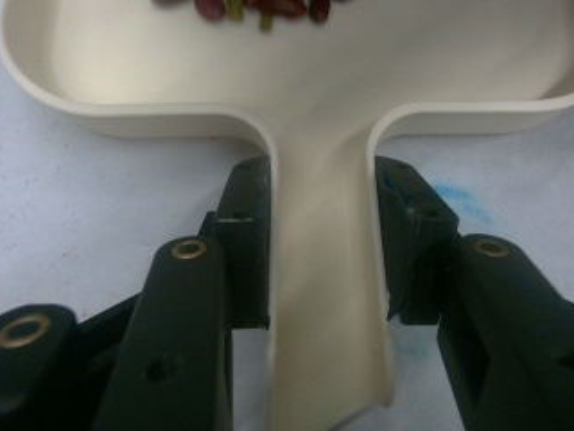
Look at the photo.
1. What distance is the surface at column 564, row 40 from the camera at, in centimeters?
It's about 11.2 centimeters away.
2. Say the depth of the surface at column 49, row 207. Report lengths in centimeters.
I'd estimate 11.5 centimeters.
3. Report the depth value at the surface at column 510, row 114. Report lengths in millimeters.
94 millimeters from the camera.
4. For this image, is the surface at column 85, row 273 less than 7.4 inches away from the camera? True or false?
True.
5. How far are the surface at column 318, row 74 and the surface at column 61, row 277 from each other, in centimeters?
It comes to 9.3 centimeters.
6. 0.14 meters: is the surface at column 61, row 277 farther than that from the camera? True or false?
False.
